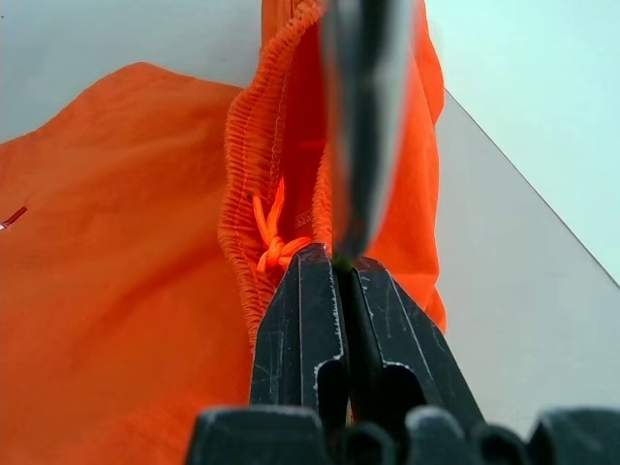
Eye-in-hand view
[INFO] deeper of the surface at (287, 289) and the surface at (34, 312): The surface at (34, 312).
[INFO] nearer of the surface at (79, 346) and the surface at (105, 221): The surface at (79, 346).
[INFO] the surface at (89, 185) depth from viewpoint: 7.6 inches.
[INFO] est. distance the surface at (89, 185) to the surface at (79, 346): 3.2 inches.
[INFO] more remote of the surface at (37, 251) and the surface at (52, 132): The surface at (52, 132).
